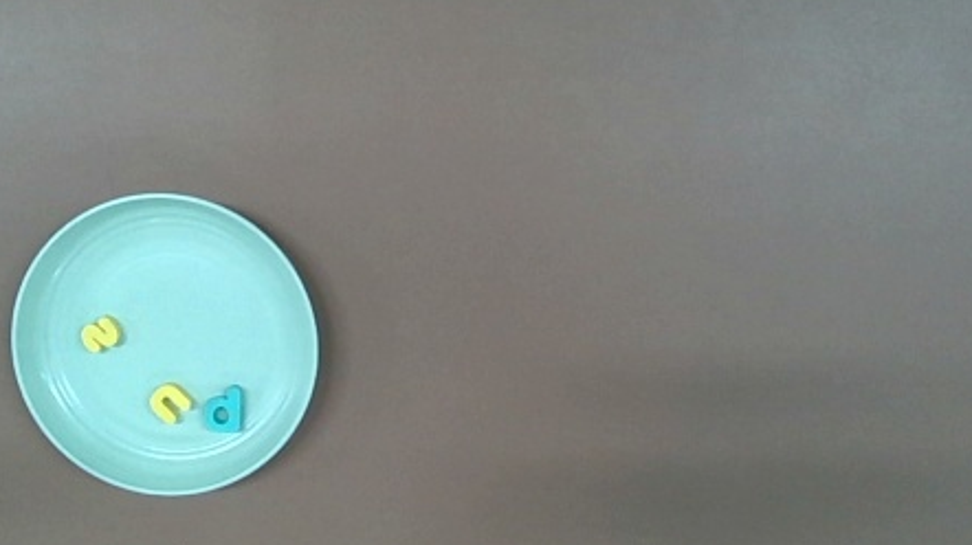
For a two-finger grasp, how wide is the round mint-green plate at [205, 297] (centimetres)? A rough figure will do.

The round mint-green plate at [205, 297] measures 20 cm across.

